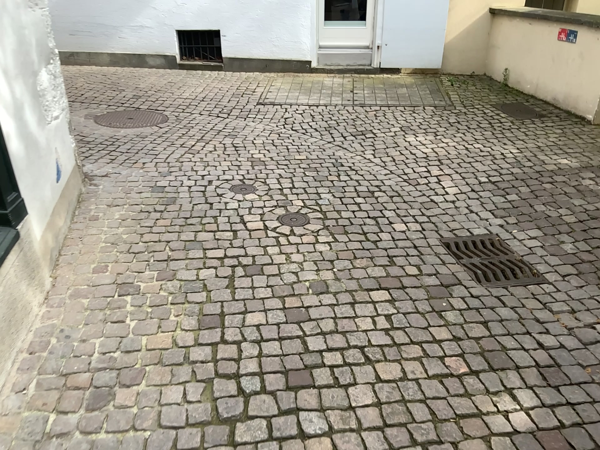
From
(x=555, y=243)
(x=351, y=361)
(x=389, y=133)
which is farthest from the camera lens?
(x=389, y=133)

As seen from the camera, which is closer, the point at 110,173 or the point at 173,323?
the point at 173,323

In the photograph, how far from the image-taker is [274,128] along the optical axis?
16.2ft

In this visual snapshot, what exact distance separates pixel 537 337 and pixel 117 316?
6.14 ft

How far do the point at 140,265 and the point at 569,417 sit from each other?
206 cm

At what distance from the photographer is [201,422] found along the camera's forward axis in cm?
174

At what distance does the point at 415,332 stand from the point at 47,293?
1712 mm

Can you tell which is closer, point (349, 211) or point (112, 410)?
point (112, 410)

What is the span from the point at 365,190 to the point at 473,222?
0.80 meters

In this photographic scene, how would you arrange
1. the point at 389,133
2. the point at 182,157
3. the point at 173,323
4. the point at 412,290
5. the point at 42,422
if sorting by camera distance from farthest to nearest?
the point at 389,133 → the point at 182,157 → the point at 412,290 → the point at 173,323 → the point at 42,422

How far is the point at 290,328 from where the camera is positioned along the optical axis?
7.29ft

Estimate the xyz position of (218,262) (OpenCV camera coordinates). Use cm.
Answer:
(-42, 20, 271)

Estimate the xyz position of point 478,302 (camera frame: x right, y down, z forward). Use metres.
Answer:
(0.90, 0.38, 2.45)

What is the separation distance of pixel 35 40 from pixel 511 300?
2825 millimetres

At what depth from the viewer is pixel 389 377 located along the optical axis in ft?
6.46

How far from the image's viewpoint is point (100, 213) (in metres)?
3.18

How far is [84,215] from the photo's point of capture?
314 cm

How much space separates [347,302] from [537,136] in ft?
10.6

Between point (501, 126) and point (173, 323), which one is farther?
point (501, 126)

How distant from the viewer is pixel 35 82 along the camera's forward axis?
262 cm

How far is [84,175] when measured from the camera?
3.68 metres

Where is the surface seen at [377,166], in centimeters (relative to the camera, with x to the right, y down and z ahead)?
(67, -48, 406)

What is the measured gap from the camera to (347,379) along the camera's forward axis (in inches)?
76.8
